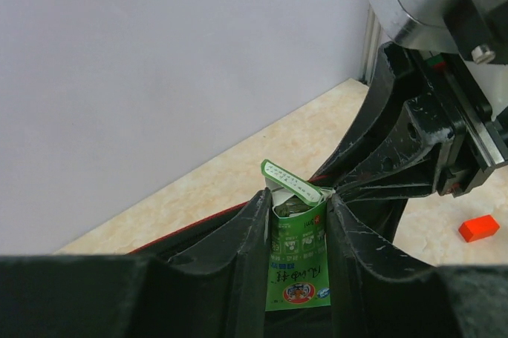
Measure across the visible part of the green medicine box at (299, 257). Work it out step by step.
Physical size ≈ 6.1 cm
Opposite edges: (296, 175), (301, 307)
Size in the image = sqrt((301 - 296)^2 + (307 - 175)^2) = 132 px
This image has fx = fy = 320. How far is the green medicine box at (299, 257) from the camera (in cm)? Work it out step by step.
Distance from the camera = focal length * physical size / size in the image = 320 * 6.1 / 132 = 14.8 cm
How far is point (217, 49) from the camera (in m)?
0.53
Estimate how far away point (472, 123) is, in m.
0.13
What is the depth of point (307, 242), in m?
0.14
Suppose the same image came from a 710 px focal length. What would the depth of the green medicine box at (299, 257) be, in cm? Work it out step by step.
Distance from the camera = focal length * physical size / size in the image = 710 * 6.1 / 132 = 32.8 cm
